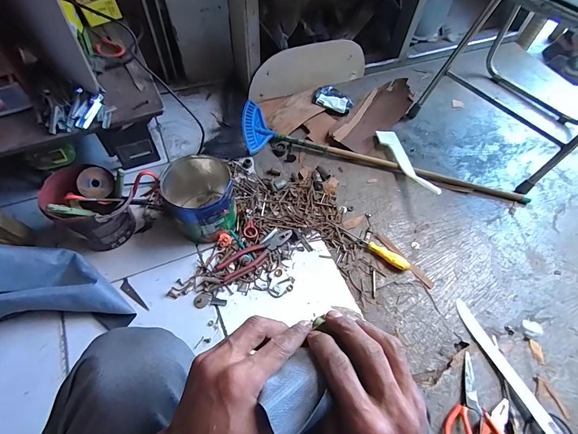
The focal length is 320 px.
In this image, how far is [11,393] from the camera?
58.6 cm

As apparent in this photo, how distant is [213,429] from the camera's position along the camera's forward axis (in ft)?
0.74

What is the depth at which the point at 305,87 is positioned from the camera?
1.08 metres

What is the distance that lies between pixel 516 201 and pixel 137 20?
1.18m

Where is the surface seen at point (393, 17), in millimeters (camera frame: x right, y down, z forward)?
(354, -673, 1080)

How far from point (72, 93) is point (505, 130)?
4.020 feet

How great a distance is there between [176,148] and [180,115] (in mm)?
111

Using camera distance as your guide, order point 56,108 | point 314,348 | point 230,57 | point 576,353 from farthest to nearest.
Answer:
point 230,57, point 576,353, point 56,108, point 314,348

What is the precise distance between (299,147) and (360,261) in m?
0.39

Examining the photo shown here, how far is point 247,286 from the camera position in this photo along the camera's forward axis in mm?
724

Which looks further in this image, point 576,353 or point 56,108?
point 576,353

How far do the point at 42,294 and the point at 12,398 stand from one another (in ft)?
0.61

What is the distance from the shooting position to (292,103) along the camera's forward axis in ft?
3.40

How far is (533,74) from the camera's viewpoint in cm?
124.2

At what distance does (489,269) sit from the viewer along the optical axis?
0.79m

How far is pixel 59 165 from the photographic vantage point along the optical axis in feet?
2.25

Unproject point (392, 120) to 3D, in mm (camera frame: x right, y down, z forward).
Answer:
(331, -310, 1025)

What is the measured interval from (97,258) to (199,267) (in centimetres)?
23.2

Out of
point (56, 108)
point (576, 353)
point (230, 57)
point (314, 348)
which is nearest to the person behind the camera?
point (314, 348)

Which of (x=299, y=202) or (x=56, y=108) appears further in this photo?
(x=299, y=202)

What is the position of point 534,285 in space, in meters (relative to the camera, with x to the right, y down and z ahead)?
(0.592, 0.164, 0.772)

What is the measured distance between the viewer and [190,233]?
2.452 ft
